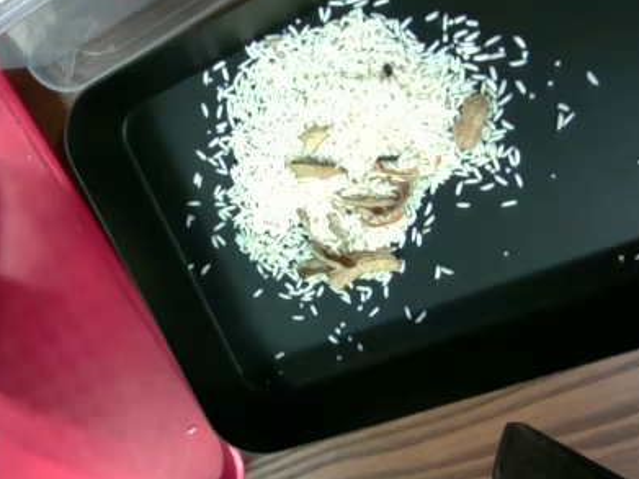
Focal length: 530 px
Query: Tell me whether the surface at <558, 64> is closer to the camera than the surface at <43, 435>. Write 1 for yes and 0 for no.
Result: 1
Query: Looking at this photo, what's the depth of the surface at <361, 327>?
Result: Looks like 27.1 cm.
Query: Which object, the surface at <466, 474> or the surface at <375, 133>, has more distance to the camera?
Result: The surface at <466, 474> sits farther back.
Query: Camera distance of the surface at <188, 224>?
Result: Roughly 26.0 cm.
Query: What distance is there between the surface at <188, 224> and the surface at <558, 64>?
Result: About 17.6 cm.
